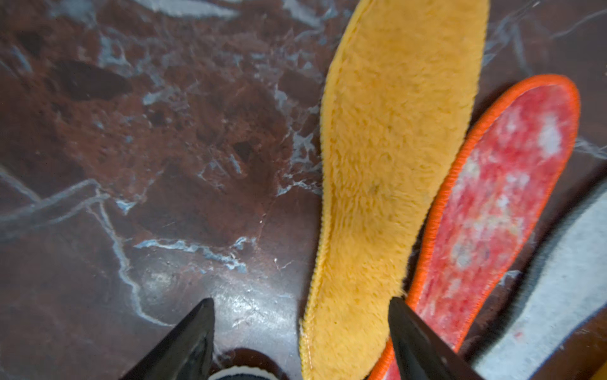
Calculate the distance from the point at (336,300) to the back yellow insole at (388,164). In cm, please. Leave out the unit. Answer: 7.4
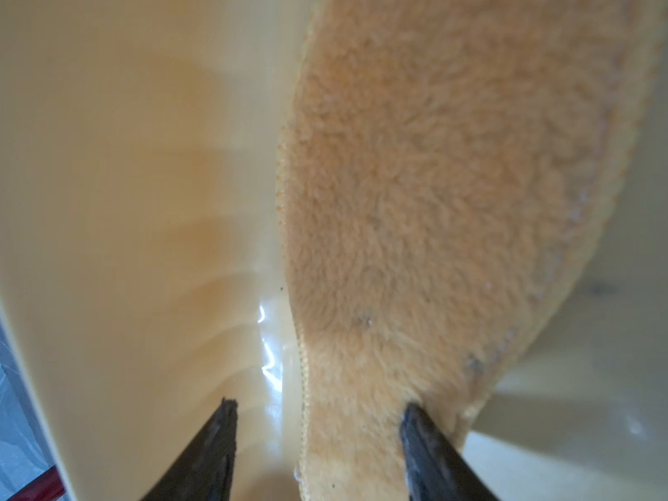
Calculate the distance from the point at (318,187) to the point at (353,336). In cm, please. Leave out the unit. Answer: 4.2
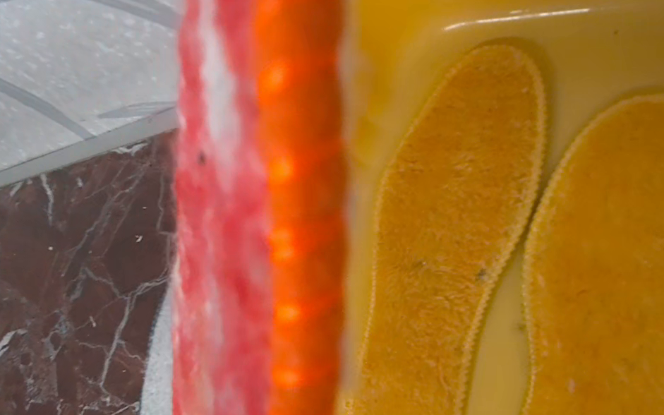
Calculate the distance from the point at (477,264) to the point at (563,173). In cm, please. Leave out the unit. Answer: 5.5
